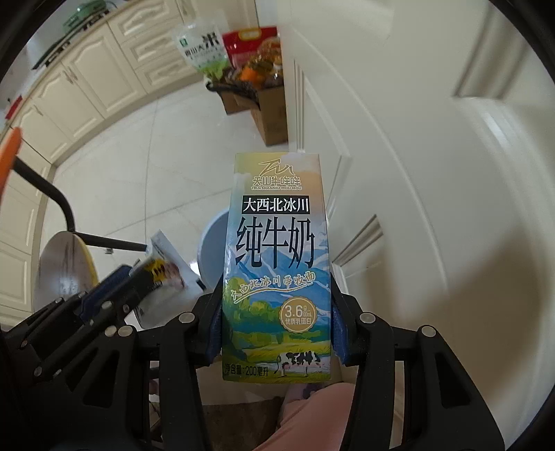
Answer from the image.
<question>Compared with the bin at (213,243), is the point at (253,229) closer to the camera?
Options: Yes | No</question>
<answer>Yes</answer>
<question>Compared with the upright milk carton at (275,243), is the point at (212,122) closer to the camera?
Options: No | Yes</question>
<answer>No</answer>
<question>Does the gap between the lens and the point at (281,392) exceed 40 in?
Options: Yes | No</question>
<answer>No</answer>
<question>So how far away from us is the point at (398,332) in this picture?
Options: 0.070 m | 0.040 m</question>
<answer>0.070 m</answer>
